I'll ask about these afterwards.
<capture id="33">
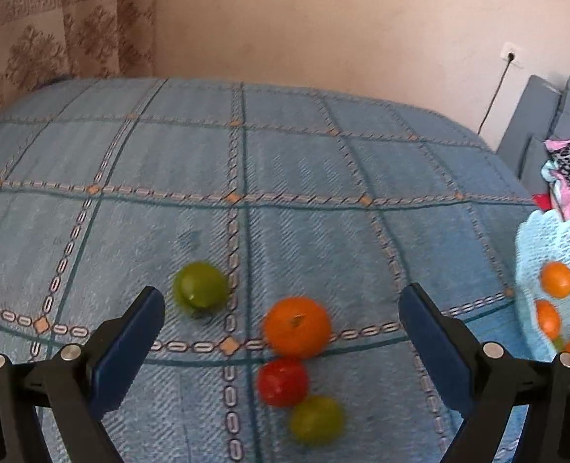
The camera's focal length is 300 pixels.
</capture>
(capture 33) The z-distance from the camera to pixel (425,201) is 30.0 centimetres.
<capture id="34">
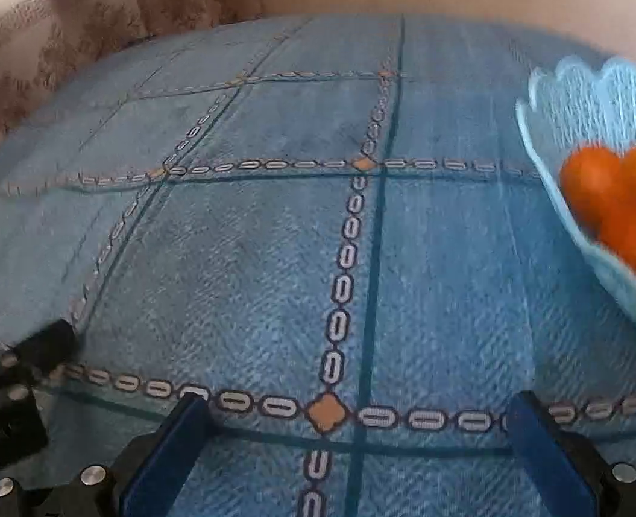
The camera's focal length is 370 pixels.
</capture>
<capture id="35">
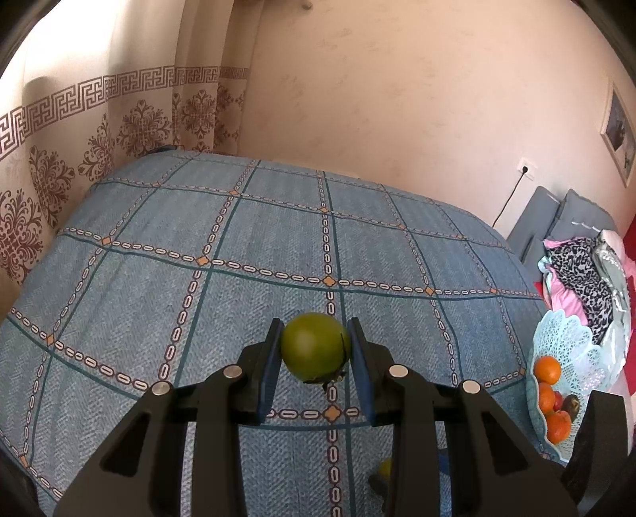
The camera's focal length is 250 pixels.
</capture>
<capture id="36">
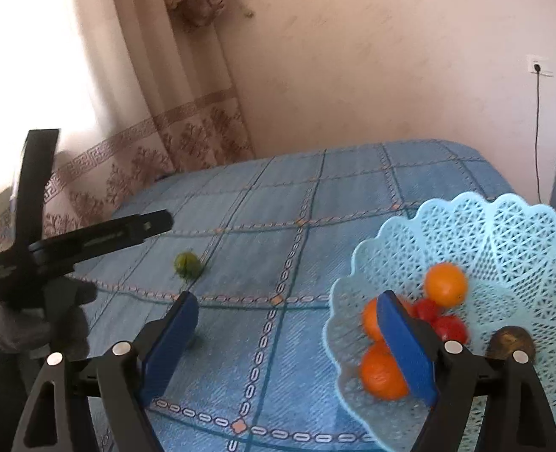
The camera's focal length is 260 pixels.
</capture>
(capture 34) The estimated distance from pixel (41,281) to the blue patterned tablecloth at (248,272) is 13.2 centimetres.
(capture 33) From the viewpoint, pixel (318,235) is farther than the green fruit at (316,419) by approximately 11.8 centimetres.
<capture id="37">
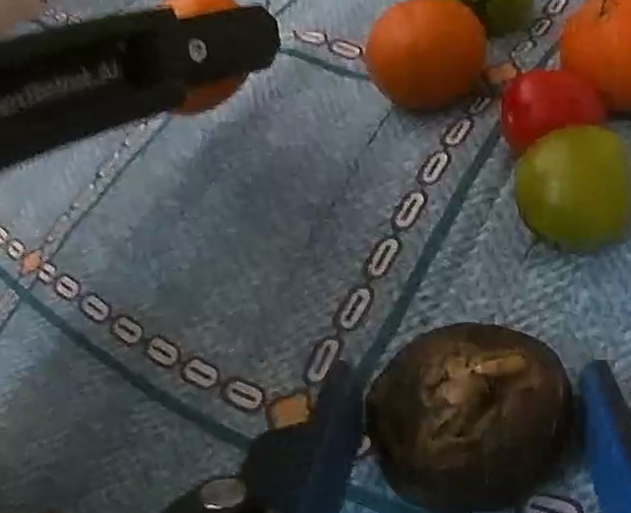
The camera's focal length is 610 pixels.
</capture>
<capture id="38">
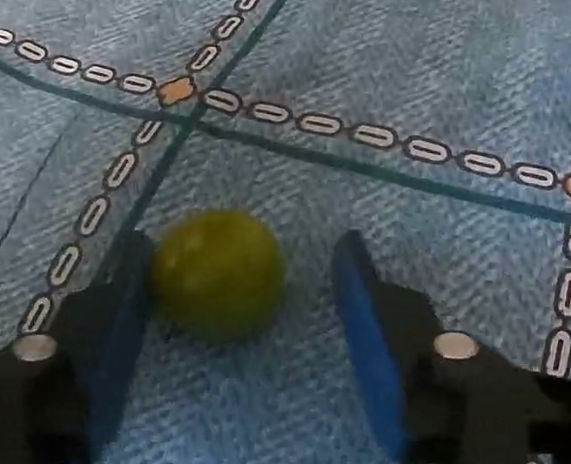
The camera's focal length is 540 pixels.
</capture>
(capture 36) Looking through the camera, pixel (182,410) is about 17.1 centimetres away.
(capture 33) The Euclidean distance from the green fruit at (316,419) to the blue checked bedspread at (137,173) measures 24.4 centimetres.
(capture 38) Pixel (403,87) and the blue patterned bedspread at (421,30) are 2.6 centimetres apart.
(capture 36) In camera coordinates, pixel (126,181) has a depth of 66.5 centimetres.
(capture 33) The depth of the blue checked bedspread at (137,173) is 25.2 centimetres.
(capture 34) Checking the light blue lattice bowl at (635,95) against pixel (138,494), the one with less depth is pixel (138,494).
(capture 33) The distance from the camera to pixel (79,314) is 15.7 centimetres.
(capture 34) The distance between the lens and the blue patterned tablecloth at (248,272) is 15.4 centimetres.
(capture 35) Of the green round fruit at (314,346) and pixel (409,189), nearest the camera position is the green round fruit at (314,346).
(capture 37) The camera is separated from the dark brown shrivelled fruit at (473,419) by 10.4 centimetres.
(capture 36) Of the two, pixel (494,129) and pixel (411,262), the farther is pixel (494,129).
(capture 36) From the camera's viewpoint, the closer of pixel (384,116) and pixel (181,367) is pixel (181,367).
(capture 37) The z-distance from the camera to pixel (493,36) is 20.5 centimetres.
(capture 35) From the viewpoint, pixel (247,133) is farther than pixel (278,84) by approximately 14.3 centimetres.
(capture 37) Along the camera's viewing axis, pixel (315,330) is 15.5 centimetres out.
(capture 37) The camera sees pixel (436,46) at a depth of 17.3 centimetres.
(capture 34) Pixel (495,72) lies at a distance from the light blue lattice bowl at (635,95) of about 13.3 centimetres.
